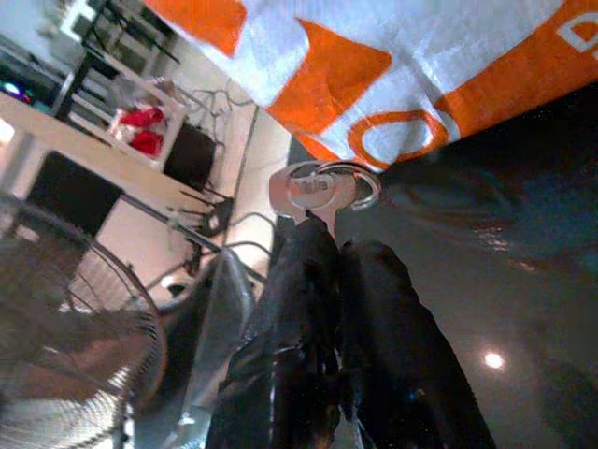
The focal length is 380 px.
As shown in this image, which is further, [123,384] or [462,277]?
[123,384]

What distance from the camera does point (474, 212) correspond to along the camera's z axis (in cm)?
19.7

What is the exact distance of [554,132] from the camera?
180 mm

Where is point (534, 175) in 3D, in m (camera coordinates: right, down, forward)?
(0.114, -0.021, 0.180)

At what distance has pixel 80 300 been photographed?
0.537 meters

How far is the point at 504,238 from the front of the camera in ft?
0.599

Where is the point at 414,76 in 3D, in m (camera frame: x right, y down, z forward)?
(0.049, -0.060, 0.158)

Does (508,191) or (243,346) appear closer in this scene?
(243,346)

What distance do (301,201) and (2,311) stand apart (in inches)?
20.77

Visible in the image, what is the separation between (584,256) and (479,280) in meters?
0.044

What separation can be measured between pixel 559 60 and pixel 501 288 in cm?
9.9

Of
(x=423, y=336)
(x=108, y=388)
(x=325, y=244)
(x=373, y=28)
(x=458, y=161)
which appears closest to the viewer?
(x=423, y=336)

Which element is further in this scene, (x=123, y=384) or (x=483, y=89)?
(x=123, y=384)

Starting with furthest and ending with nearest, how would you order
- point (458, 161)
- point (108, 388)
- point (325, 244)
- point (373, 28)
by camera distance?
1. point (108, 388)
2. point (458, 161)
3. point (373, 28)
4. point (325, 244)

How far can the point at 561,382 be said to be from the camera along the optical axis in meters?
0.148

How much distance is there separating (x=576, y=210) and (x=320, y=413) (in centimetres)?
16.1

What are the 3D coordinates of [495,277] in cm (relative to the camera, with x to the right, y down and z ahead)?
(9.5, 2.8, 18.0)

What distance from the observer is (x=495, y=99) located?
162 mm

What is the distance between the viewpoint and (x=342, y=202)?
0.121 meters

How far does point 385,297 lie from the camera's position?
2.67 inches

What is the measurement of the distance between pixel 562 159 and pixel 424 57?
0.085 meters

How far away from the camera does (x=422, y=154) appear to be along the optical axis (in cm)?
23.2

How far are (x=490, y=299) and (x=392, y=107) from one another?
10.3 centimetres
